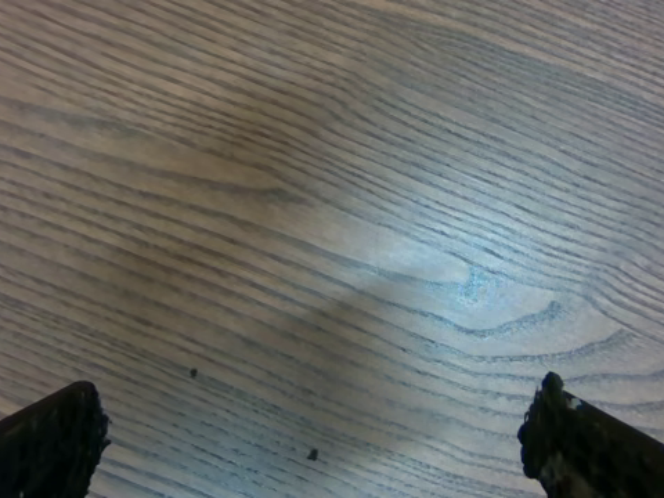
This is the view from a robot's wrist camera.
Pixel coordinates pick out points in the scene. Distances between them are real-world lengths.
I'd like to know the distance between point [624, 144] and point [140, 356]. Round it. Answer in a sentence.

Point [140, 356] lies at a distance from point [624, 144] of about 22 cm.

Find the depth of point [174, 412]. Round it. Answer in a sentence.

The distance from the camera to point [174, 412] comes out to 18 cm.

What's the camera's distance to point [74, 68]? Round it. Tell me briefly.

The photo places point [74, 68] at a depth of 18 cm.

Any idea how far point [104, 468] is from point [406, 67]? Round it. Tell me briefly.

The estimated distance from point [406, 67] to point [104, 468] is 21 cm.

Is point [104, 468] at less than 50 cm from the camera? Yes or no?

yes

Tell me if point [406, 67] is beyond 10 cm from the camera. Yes or no?

yes

Point [140, 356] — depth? Round it. Tell me briefly.

The distance between the lens and point [140, 356] is 18 cm.

